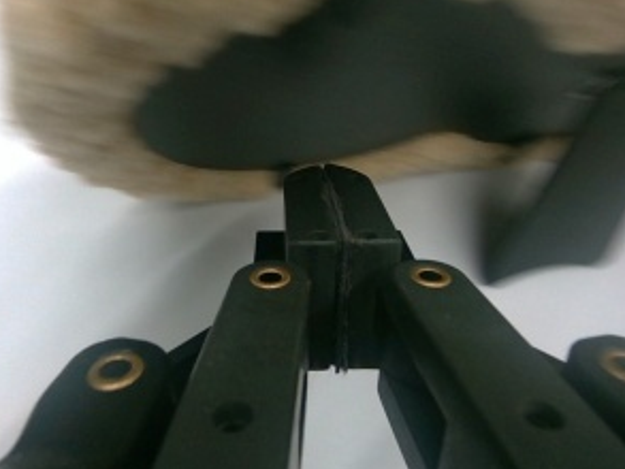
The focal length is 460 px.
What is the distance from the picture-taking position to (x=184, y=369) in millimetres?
69

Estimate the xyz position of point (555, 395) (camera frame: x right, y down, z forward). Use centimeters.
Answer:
(2.8, 1.9, 5.5)

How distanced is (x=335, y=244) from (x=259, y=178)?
0.230 ft

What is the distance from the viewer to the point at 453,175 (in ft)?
0.629

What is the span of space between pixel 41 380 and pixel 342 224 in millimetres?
100

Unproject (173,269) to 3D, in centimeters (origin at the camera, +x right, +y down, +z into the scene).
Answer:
(-4.5, 1.1, 15.0)

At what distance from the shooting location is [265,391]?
0.055 metres

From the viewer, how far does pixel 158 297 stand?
14.4 centimetres

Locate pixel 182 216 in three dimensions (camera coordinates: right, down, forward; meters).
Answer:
(-0.045, -0.006, 0.159)

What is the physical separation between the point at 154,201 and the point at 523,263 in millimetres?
132

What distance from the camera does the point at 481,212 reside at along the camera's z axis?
185 millimetres

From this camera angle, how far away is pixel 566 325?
16.5 cm

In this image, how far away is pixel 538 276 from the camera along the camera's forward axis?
173mm

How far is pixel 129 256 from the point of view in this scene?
0.487 ft

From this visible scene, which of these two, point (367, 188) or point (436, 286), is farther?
point (367, 188)

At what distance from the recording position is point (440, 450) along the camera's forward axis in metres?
0.066

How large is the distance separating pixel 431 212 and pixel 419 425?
0.389 feet

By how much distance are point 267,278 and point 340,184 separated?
0.036 meters

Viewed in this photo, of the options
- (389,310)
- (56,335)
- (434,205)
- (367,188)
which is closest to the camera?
(389,310)

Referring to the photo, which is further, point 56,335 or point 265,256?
point 56,335

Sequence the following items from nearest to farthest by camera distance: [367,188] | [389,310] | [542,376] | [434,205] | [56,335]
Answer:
[542,376] → [389,310] → [367,188] → [56,335] → [434,205]

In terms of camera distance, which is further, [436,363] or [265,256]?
[265,256]

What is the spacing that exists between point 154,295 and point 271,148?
0.061 m
